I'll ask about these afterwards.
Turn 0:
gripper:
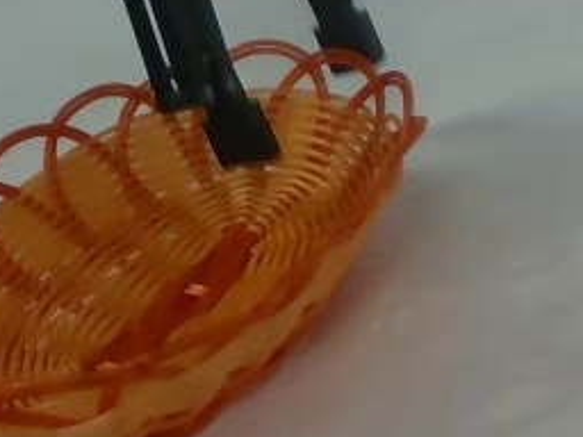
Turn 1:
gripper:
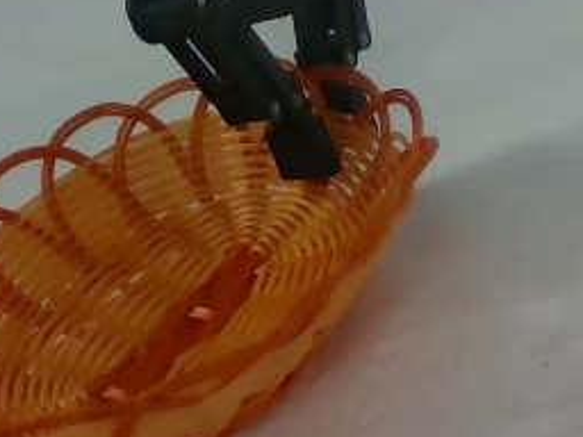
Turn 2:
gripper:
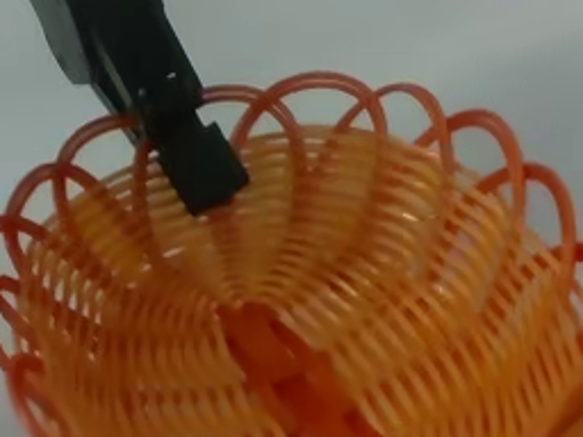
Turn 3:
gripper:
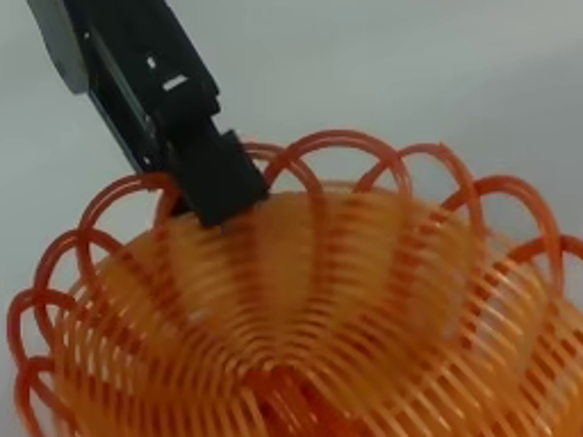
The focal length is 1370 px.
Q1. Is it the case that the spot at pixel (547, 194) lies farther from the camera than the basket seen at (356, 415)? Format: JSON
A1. {"result": true}

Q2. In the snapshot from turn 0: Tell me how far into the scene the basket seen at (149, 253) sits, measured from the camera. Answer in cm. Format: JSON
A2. {"result_cm": 38.9}

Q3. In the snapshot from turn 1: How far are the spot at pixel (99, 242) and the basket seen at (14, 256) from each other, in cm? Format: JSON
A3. {"result_cm": 2.5}

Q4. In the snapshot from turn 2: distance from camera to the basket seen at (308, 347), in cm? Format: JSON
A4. {"result_cm": 34.9}

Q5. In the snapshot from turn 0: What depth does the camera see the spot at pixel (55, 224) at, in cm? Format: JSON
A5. {"result_cm": 39.1}

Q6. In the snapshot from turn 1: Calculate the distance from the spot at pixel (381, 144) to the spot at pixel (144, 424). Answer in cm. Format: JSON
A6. {"result_cm": 11.9}

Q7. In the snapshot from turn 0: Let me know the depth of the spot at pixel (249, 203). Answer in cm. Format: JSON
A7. {"result_cm": 39.6}

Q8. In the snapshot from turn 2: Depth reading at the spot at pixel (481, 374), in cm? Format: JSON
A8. {"result_cm": 32.0}

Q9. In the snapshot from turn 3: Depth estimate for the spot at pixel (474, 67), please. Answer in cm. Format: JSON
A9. {"result_cm": 48.7}

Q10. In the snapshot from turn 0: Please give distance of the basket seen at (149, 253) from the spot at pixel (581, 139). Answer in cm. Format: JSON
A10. {"result_cm": 14.4}

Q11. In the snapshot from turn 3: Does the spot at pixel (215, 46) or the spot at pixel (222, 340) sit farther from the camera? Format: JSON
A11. {"result": "spot at pixel (215, 46)"}

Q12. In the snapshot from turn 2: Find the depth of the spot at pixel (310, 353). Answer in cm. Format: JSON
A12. {"result_cm": 34.7}

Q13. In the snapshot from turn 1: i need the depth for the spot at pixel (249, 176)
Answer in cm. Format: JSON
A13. {"result_cm": 39.7}

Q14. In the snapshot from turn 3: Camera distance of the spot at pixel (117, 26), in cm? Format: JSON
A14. {"result_cm": 33.0}

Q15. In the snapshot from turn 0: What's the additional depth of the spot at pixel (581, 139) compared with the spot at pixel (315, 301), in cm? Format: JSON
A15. {"result_cm": 7.8}

